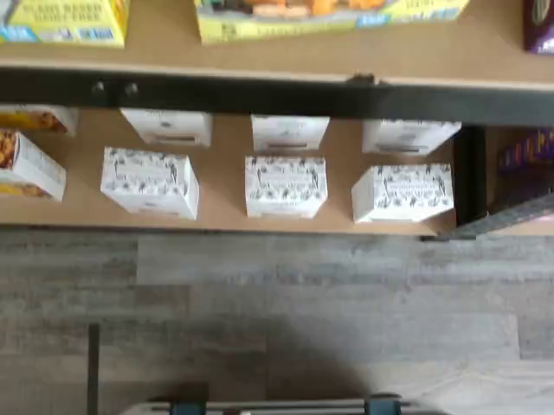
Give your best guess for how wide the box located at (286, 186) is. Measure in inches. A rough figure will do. 5 in.
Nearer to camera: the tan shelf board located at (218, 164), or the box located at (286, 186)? The box.
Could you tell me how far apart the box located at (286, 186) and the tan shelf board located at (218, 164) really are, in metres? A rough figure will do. 0.24 m.
